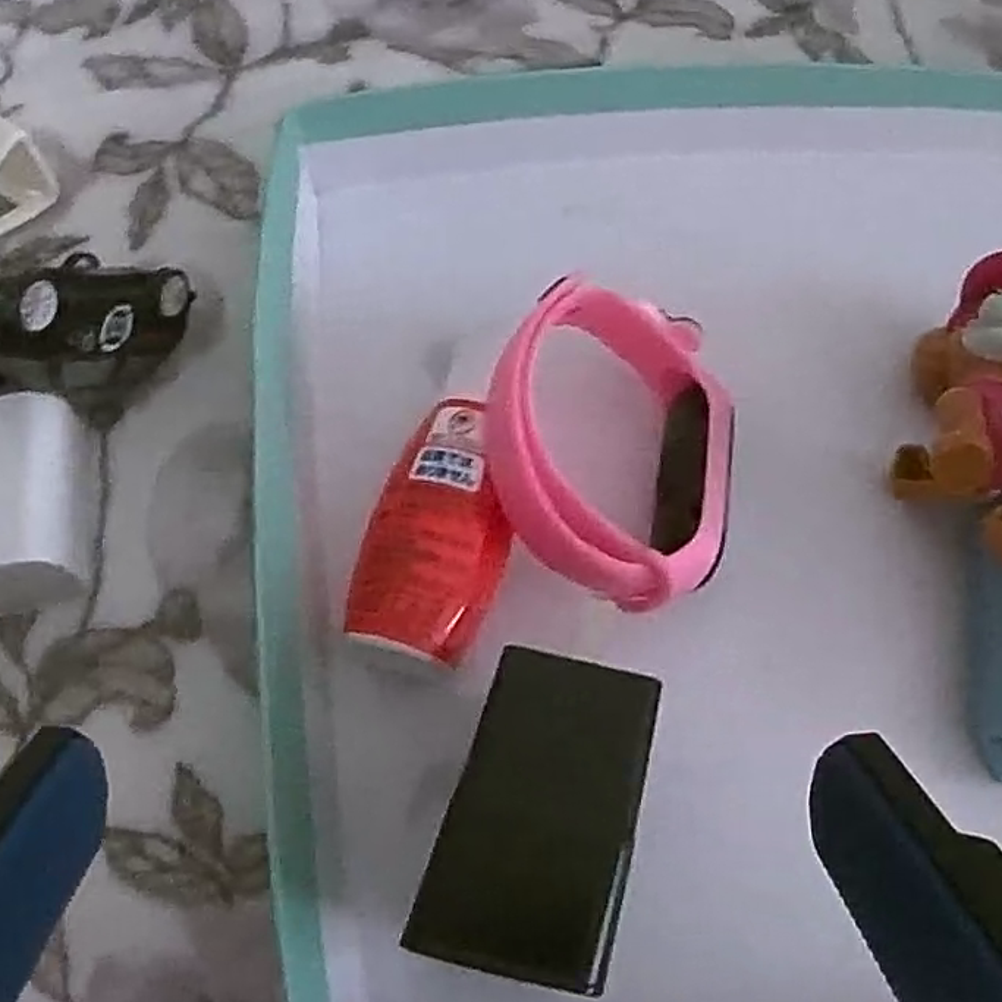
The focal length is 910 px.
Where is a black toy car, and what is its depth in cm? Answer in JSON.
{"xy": [71, 327], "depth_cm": 17.3}
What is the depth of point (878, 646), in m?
0.169
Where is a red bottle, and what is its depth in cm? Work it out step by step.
Location: (430, 567)
Edge pixels: (384, 486), (505, 521)
Span in the image = sqrt((505 - 384)^2 + (521 - 486)^2) = 126 px
Physical span ≈ 2.4 cm
Distance = focal length * physical span / span in the image = 910 * 2.4 / 126 = 17.3 cm
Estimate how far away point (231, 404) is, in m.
0.207
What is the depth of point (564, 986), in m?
0.111
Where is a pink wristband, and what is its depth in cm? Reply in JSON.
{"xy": [568, 533], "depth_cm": 15.4}
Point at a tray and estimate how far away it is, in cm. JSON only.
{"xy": [804, 209], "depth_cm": 21.9}
